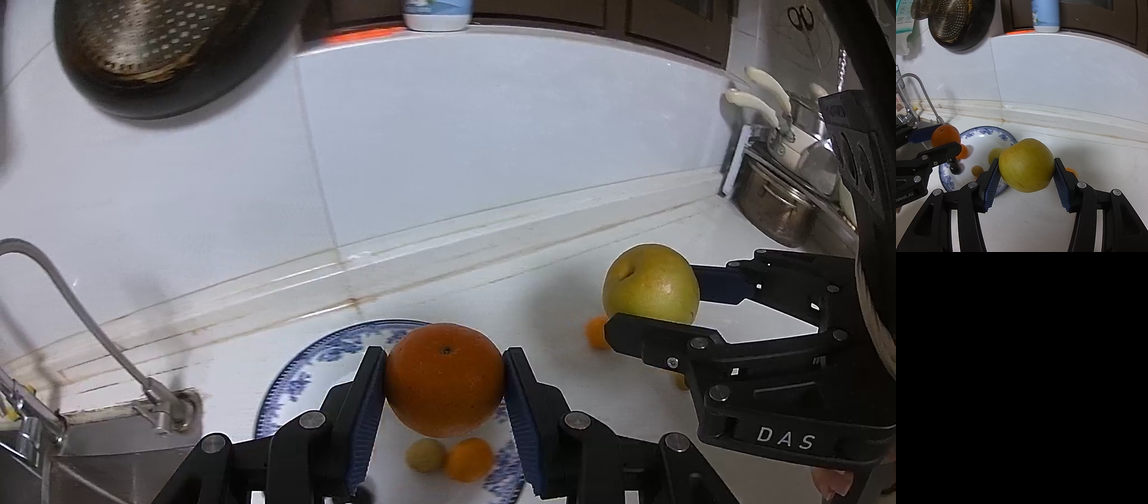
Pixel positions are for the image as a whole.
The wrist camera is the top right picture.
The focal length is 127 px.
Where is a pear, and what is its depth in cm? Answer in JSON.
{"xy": [1026, 165], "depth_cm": 9.3}
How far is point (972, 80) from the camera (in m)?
0.325
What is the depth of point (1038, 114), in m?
0.331
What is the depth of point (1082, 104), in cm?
28.4
